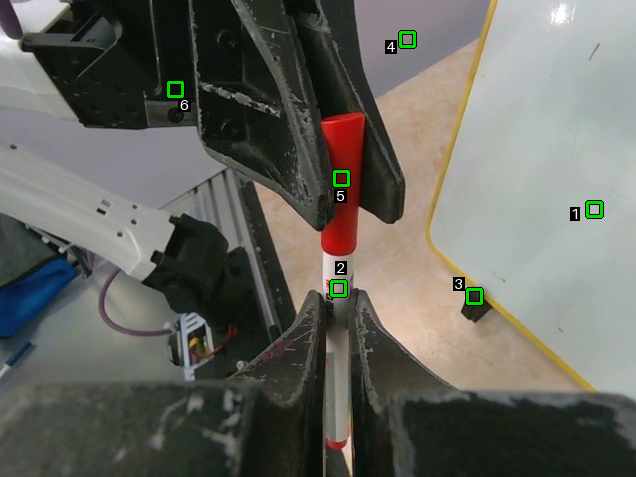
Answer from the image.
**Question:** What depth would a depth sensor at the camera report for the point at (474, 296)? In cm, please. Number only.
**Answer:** 39.0

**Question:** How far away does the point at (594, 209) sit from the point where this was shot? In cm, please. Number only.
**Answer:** 28.6

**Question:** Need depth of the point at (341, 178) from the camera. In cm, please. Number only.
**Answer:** 11.9

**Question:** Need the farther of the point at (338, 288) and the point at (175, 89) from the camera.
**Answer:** point at (175, 89)

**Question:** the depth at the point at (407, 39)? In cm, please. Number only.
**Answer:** 71.8

